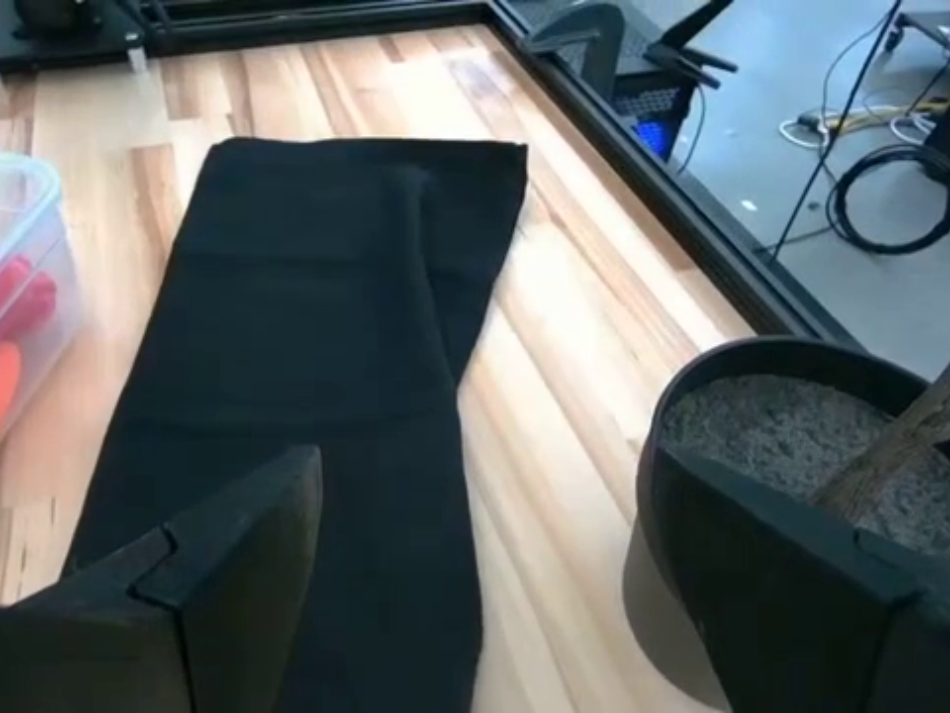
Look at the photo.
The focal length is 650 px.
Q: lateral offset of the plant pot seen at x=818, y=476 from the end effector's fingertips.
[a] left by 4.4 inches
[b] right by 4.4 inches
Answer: [b] right by 4.4 inches
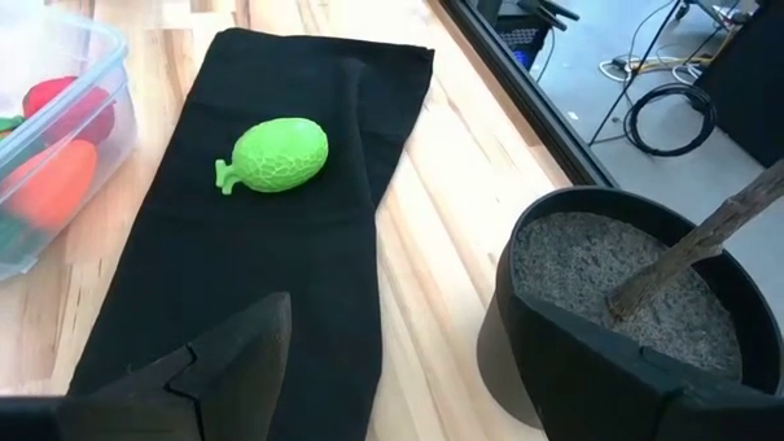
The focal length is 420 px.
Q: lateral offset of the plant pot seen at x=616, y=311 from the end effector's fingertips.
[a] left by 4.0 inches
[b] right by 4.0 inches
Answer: [b] right by 4.0 inches
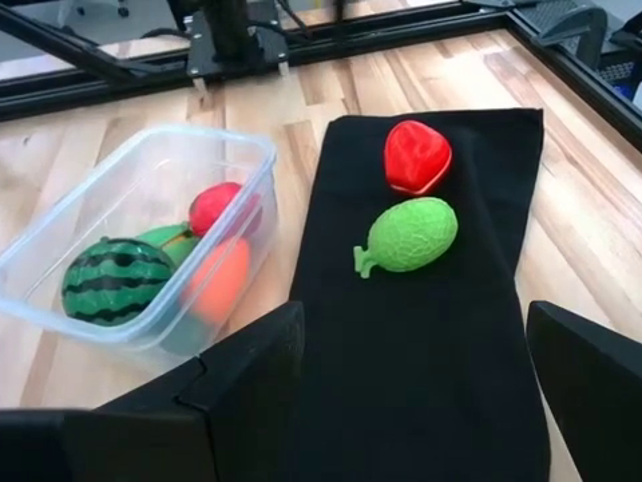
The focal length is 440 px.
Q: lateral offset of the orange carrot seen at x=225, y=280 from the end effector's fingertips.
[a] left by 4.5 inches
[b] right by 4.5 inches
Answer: [a] left by 4.5 inches
